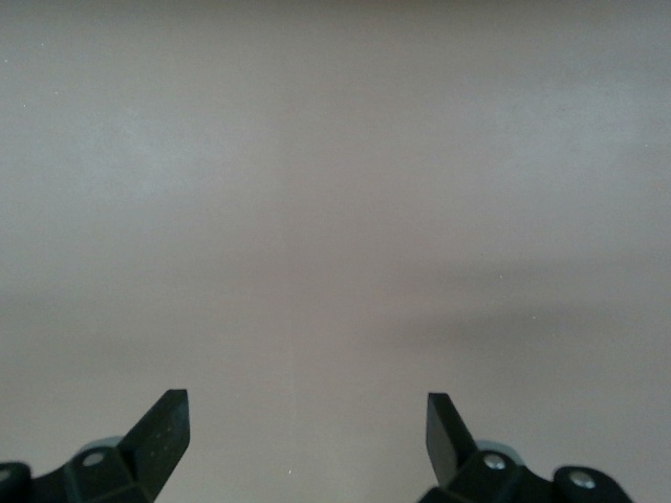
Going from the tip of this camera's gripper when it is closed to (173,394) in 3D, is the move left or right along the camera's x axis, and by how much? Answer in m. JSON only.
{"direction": "left", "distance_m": 0.048}

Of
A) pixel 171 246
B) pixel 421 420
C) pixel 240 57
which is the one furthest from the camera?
pixel 421 420

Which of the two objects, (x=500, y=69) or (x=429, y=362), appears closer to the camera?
(x=500, y=69)

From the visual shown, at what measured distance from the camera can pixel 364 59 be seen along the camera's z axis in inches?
20.61

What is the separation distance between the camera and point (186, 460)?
0.599 meters

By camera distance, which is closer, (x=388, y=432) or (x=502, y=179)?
(x=502, y=179)

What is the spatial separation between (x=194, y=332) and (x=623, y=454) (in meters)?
0.666

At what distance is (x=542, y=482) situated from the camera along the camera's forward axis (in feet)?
0.340

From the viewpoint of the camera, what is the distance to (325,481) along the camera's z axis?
0.610m

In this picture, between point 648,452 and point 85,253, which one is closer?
point 85,253

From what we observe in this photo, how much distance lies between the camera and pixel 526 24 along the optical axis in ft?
1.712

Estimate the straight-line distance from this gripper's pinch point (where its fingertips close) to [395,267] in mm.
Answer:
413

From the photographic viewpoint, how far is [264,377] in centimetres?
58.4

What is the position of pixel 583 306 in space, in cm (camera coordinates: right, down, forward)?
(35.3, 7.7, 57.9)

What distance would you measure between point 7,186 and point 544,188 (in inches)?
28.48

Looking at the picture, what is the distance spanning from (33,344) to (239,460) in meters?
0.338

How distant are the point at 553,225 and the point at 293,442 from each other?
0.487 meters

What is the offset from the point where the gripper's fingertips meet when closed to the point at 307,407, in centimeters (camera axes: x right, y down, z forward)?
(-3.4, 16.5, 42.8)

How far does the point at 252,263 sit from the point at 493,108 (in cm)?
38.6

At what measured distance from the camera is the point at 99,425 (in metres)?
0.587

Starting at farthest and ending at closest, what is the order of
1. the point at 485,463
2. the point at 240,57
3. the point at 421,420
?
1. the point at 421,420
2. the point at 240,57
3. the point at 485,463

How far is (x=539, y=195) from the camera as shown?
0.555m

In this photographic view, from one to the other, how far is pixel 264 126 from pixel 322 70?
104mm

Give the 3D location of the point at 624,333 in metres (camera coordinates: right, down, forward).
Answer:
(0.417, 0.118, 0.585)

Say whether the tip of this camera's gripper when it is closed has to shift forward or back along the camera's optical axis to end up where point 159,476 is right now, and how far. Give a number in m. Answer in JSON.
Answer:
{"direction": "back", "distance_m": 0.040}

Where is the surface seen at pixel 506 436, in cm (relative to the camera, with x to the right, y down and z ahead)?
(25.4, 27.6, 60.5)

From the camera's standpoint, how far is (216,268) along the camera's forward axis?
0.558 meters
